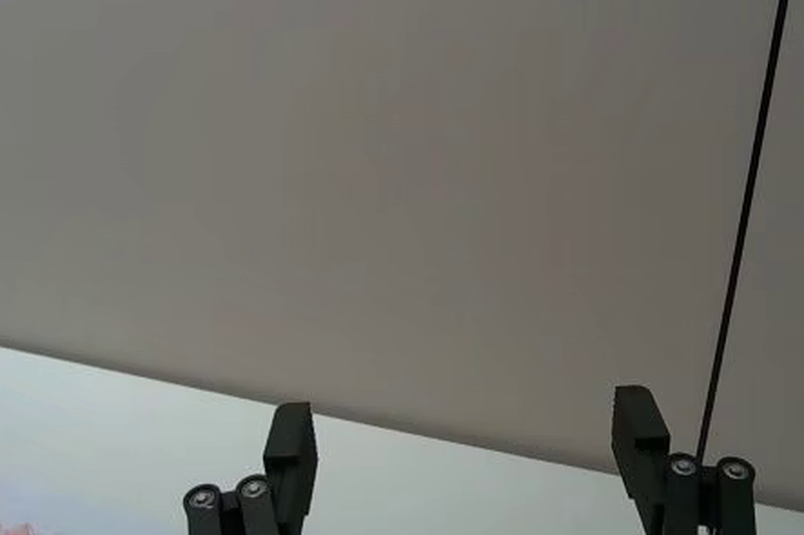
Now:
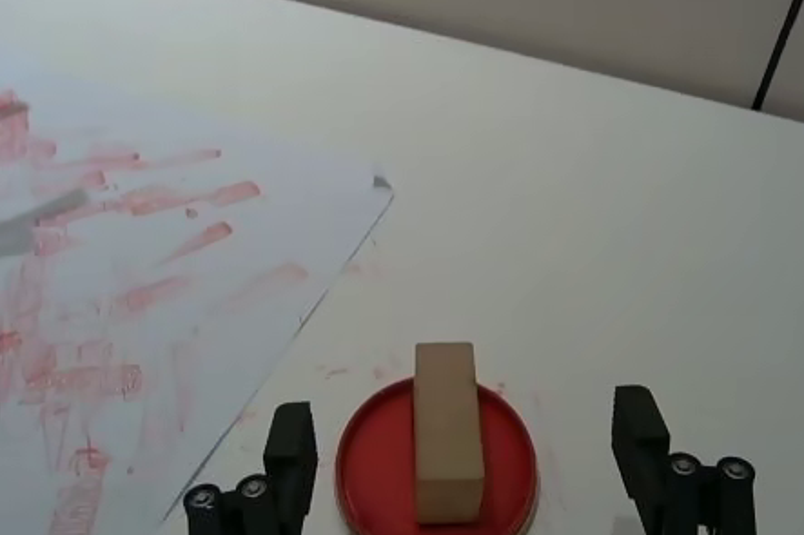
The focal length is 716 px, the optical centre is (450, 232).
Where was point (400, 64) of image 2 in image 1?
[384, 469]
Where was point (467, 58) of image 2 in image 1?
[442, 458]
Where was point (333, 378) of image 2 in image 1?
out of view
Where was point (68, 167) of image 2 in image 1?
out of view
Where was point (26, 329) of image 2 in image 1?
out of view
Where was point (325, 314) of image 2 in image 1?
out of view
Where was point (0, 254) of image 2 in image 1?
out of view
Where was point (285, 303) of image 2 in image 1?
out of view
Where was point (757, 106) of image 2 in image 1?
hidden
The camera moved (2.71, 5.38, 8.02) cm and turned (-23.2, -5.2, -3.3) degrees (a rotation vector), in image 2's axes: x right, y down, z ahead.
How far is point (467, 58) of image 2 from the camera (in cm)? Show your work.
In image 1: (442, 458)
Lens distortion: small
Corrected for the turn = (442, 458) rotated by (23.2, 5.2, 3.3) degrees = (503, 162)
Disparity in y = 162 - 58 = 104 px
Pixels from centre = 162 - 232 = -70 px
Depth = (focal length × move down - pixels from centre × move ahead) / disparity = (716 × 5.38 - (-70) × 8.02) / 104 = (3852.08 - (-561.4)) / 104 = 4413.48 / 104 = 42.4 cm
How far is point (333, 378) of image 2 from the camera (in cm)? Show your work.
In image 1: out of view, so can't triangulate
Depth by eye ≈ 27.1 cm
